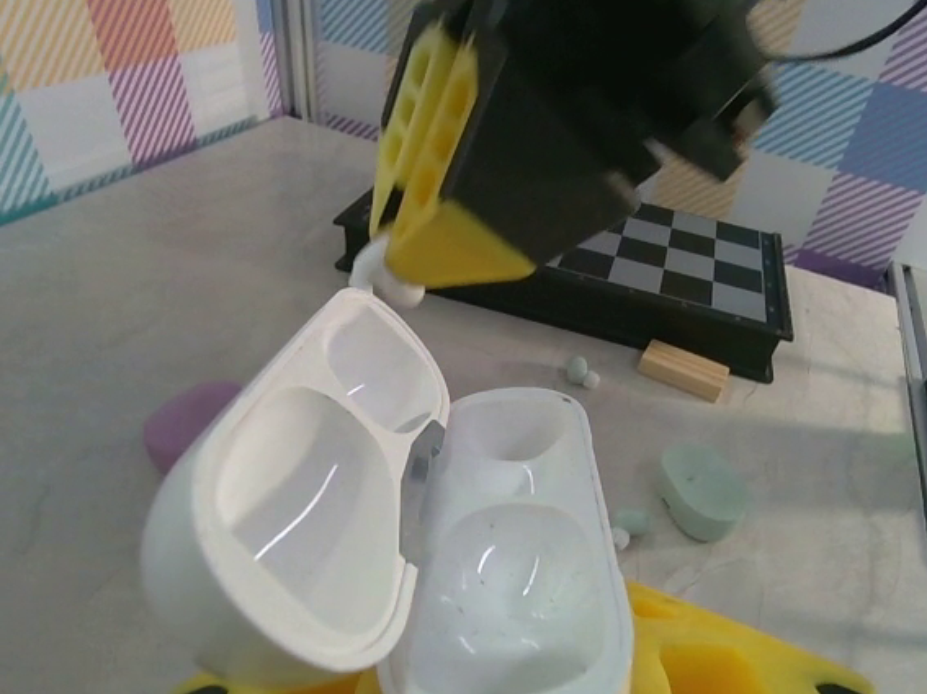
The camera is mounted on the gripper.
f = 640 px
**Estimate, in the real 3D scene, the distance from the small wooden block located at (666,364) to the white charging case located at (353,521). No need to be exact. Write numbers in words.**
sixteen inches

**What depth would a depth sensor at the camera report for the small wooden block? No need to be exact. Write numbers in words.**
eighteen inches

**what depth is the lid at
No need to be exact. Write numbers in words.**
two inches

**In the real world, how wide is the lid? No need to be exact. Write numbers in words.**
one inch

